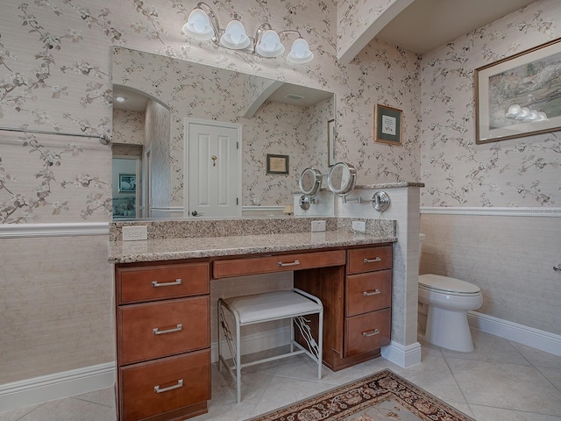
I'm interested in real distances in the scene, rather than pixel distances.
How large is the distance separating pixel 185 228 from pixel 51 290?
2.36 feet

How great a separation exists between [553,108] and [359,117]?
50.1 inches

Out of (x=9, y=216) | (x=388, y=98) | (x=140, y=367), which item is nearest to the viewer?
(x=140, y=367)

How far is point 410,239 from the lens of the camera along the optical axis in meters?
1.88

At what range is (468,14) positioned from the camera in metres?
2.28

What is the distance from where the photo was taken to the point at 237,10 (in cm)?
195

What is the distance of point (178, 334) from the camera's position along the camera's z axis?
1.29m

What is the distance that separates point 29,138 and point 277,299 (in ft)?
4.98

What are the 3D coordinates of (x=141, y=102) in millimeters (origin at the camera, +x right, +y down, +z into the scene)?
(-783, -610, 1700)

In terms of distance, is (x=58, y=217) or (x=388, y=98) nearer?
(x=58, y=217)

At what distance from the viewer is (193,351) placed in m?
1.33

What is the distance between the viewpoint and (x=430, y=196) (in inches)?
113

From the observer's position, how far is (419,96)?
290 cm

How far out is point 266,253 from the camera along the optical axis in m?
1.49

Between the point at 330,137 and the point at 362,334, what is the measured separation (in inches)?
55.5

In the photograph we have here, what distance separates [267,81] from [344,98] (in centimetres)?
67

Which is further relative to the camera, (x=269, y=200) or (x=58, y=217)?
(x=269, y=200)

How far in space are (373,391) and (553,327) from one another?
4.73 ft

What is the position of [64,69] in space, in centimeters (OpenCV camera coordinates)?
(-110, -72, 153)

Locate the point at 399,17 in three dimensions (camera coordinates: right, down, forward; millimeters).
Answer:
(911, -1476, 2314)

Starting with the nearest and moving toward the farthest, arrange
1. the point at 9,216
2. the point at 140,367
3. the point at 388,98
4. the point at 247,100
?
the point at 140,367, the point at 9,216, the point at 247,100, the point at 388,98

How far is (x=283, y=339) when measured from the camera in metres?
2.15

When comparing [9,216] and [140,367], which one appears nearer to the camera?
[140,367]
